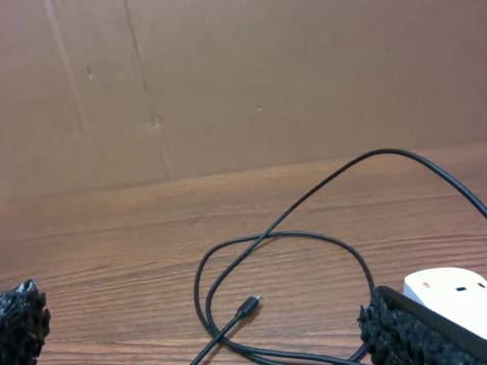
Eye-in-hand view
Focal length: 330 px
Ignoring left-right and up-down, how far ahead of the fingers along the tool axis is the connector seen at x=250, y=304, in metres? 0.168 metres
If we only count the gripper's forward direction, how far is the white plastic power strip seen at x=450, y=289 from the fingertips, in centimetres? 14.2 centimetres
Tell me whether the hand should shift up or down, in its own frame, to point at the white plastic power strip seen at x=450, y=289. down
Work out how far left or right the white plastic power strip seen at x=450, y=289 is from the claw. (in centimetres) right: 20.2 centimetres
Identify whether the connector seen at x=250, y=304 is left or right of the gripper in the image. right
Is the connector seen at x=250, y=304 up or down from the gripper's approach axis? down
